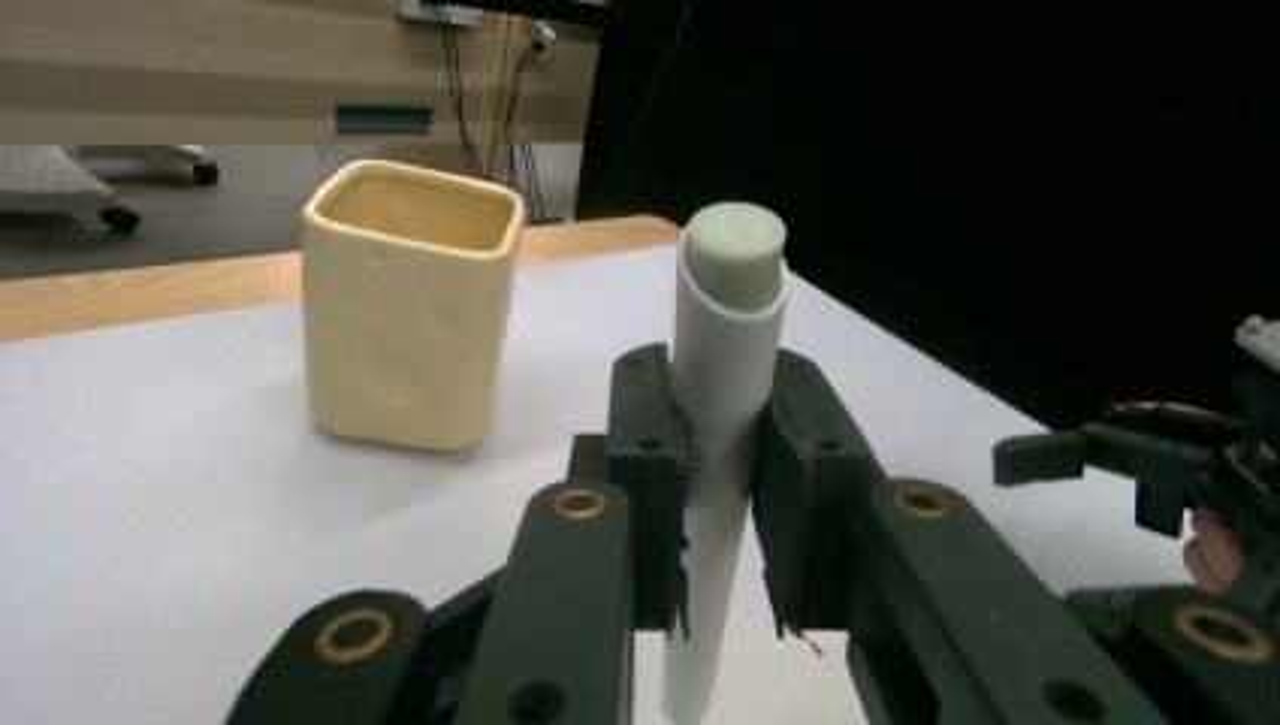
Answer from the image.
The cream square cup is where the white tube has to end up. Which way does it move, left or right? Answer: left
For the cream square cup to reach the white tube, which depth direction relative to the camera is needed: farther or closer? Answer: closer
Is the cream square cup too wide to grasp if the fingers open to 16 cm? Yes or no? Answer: no
